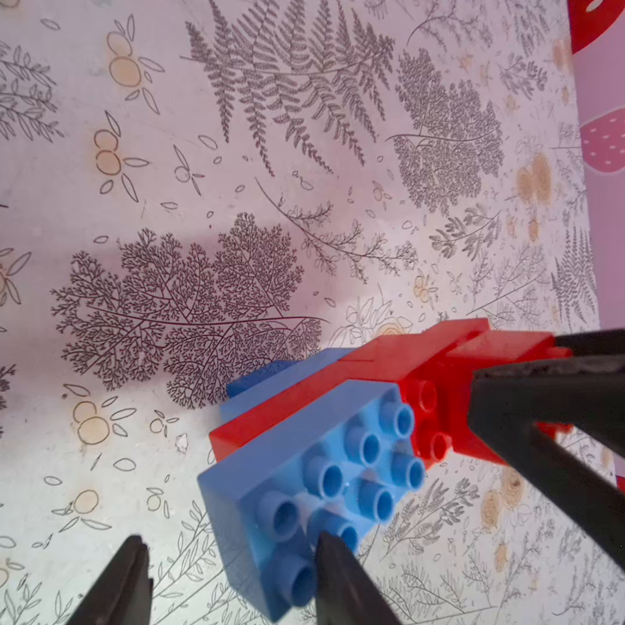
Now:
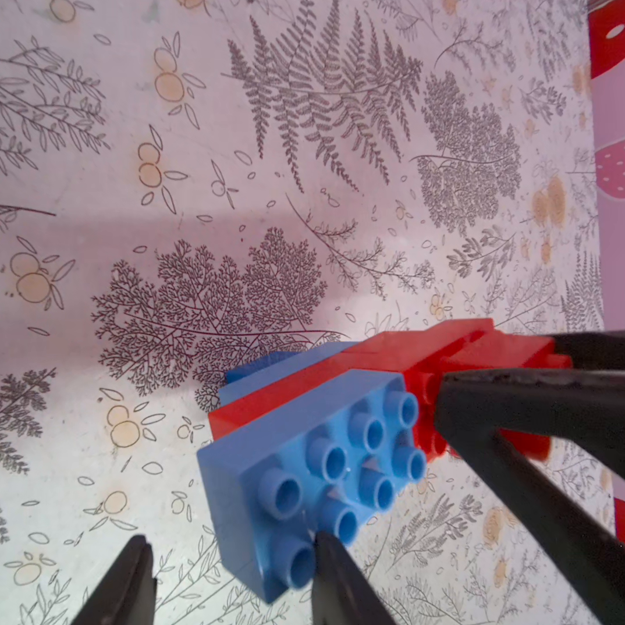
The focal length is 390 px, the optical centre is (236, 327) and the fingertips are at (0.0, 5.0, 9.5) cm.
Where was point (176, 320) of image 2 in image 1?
[143, 311]
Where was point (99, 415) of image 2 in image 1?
[64, 411]
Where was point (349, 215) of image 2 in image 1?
[324, 198]
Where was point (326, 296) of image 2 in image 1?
[303, 281]
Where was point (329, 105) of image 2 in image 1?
[297, 86]
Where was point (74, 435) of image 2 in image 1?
[38, 434]
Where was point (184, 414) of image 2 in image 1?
[156, 408]
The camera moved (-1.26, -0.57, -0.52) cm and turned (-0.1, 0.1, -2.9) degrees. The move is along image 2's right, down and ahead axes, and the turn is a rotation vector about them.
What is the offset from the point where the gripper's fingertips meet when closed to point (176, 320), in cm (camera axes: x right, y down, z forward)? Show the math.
In image 1: (143, 311)
Lens distortion: small
With the camera's turn undone = (143, 311) rotated by (0.1, -0.1, 2.9) degrees = (143, 306)
Parallax in x = 143 − 176 = -33 px
Pixels from centre = 143 − 236 = -93 px
Depth = (focal length × move right − pixels from centre × move ahead) ÷ parallax = (390 × (-1.26) − (-93) × (-0.52)) ÷ (-33) = (-491.4 − 48.36) ÷ (-33) = -539.76 ÷ (-33) = 16.4 cm
Right of the camera = (x − centre x) × depth ÷ focal length = (176 − 236) × 16.4 ÷ 390 = -2.5 cm
Down from the camera = (y − centre y) × depth ÷ focal length = (320 − 327) × 16.4 ÷ 390 = -0.3 cm
Offset = (right, down, depth) − fingertips = (-2.5, -0.3, 16.4) − (0.0, 5.0, 9.5) = (-2.5, -5.3, 6.9) cm
If I closed now, would that point be between the fingertips? no
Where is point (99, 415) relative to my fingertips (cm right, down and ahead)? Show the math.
In image 1: (64, 411)
Lens distortion: small
With the camera's turn undone = (64, 411) rotated by (0.1, -0.1, 2.9) degrees = (59, 402)
Parallax in x = 59 − 99 = -40 px
Pixels from centre = 59 − 236 = -177 px
Depth = (focal length × move right − pixels from centre × move ahead) ÷ parallax = (390 × (-1.26) − (-177) × (-0.52)) ÷ (-40) = (-491.4 − 92.04) ÷ (-40) = -583.44 ÷ (-40) = 14.6 cm
Right of the camera ≈ -5.1 cm
Down from the camera ≈ 3.1 cm
Offset = (right, down, depth) − fingertips = (-5.1, 3.1, 14.6) − (0.0, 5.0, 9.5) = (-5.1, -1.9, 5.1) cm
If I closed now, would that point be between the fingertips? no
